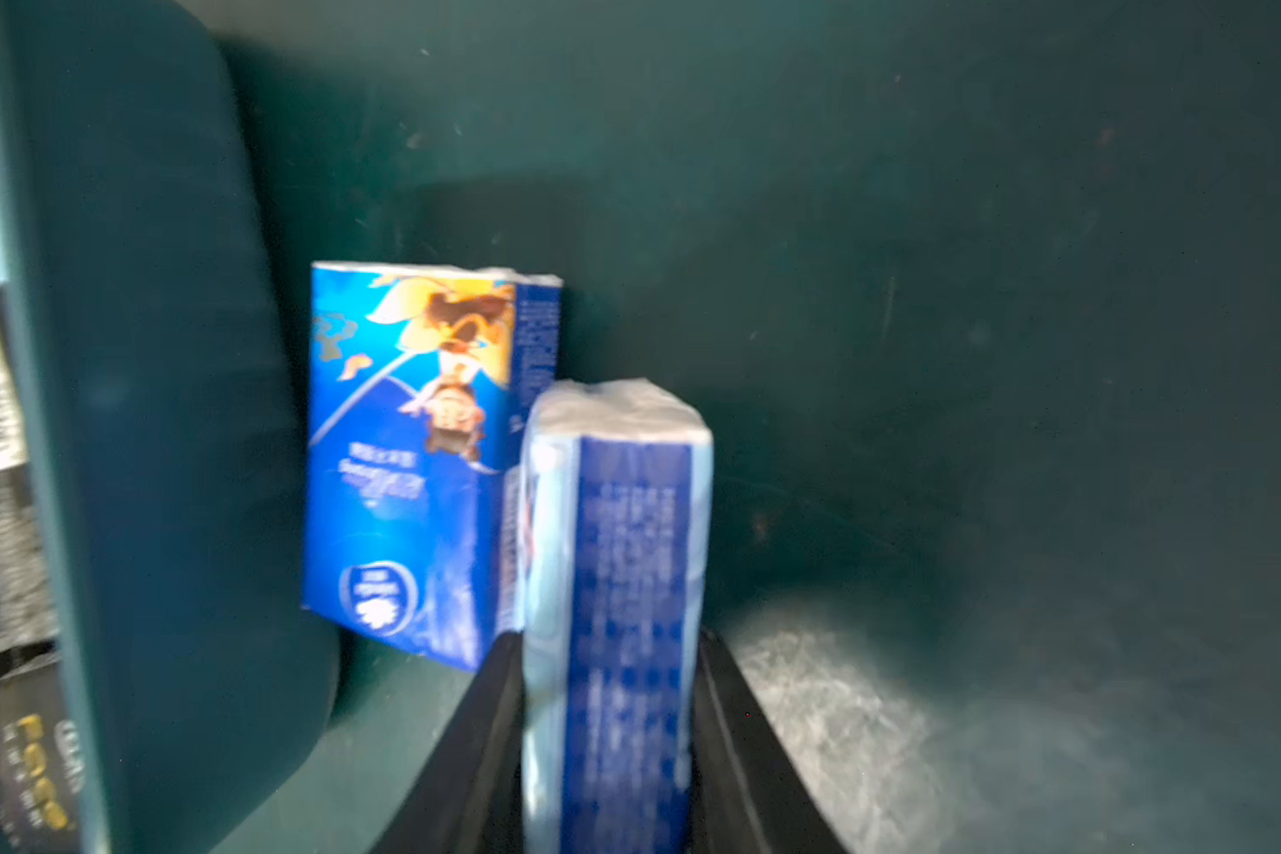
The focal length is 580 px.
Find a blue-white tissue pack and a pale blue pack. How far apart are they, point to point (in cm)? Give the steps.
Blue-white tissue pack: pixel (618, 447), depth ≈ 7.4 cm
Pale blue pack: pixel (434, 343), depth ≈ 11.5 cm
Difference across the image ≈ 3.6 cm
Depth difference = 11.5 − 7.4 = 4.1 cm
Distance = √(difference across the image² + depth difference²) = √(3.6² + 4.1²) = 5.5 cm
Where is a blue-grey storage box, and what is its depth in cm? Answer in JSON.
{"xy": [153, 368], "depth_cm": 12.7}
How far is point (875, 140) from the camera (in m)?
0.11
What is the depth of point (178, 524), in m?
0.12
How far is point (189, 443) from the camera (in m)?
0.13
